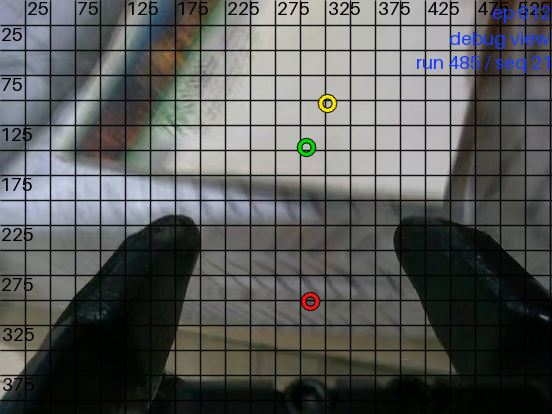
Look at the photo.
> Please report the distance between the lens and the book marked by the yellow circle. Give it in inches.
5.7
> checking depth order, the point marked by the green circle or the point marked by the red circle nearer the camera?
point marked by the green circle
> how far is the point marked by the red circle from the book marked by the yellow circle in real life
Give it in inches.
4.6
